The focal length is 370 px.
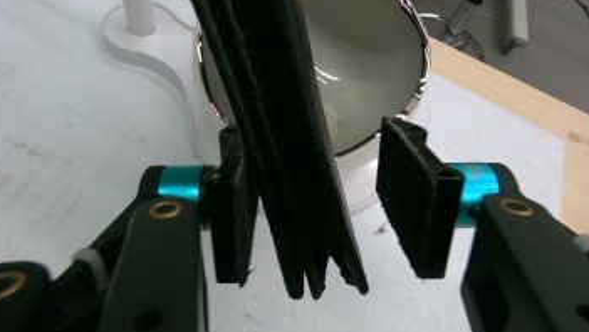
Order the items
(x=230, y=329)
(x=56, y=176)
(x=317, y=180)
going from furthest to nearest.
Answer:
1. (x=56, y=176)
2. (x=230, y=329)
3. (x=317, y=180)

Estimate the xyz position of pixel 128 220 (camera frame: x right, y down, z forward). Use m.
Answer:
(-0.036, 0.012, 0.077)

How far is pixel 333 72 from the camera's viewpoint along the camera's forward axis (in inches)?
9.85

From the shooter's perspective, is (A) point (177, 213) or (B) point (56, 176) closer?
(A) point (177, 213)

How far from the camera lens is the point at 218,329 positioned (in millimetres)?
205

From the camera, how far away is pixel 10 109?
242 mm

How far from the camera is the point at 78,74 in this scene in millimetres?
266

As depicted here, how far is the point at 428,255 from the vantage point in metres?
0.087

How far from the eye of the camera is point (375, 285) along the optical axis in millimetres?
235

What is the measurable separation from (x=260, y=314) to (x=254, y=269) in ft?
0.088

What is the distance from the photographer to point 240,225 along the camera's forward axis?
8.4 cm

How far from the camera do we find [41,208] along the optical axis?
216 millimetres

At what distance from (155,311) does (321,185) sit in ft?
0.152

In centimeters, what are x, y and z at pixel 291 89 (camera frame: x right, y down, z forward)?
(-0.1, -1.6, 7.6)

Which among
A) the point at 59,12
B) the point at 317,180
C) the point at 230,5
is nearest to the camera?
the point at 230,5

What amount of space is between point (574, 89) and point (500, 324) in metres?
1.738

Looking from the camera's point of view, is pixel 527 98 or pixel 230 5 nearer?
pixel 230 5

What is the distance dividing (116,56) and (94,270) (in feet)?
0.834

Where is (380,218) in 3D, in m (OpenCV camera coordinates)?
(0.060, 0.037, 0.259)

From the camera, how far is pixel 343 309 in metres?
0.224

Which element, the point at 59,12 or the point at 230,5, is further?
the point at 59,12

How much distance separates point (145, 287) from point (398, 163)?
0.242ft

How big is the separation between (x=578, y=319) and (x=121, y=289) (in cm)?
6.6
